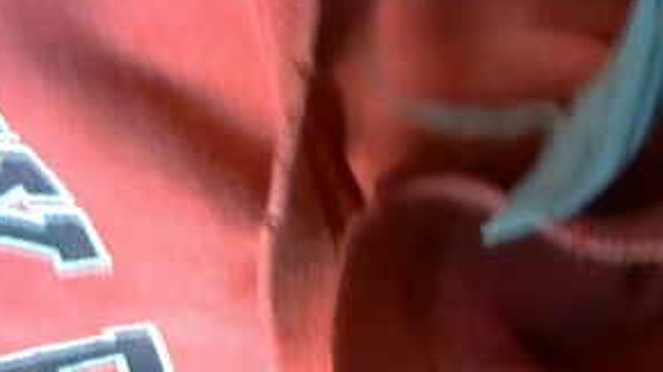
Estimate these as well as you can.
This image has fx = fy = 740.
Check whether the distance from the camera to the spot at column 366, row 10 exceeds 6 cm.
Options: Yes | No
Yes
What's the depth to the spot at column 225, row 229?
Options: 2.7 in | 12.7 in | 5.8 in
5.8 in
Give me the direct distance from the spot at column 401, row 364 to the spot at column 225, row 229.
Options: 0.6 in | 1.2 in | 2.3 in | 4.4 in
2.3 in
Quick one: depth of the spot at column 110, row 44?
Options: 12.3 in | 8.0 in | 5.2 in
5.2 in
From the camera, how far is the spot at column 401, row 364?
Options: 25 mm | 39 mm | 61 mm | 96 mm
96 mm
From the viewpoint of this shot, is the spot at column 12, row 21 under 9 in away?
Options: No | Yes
Yes
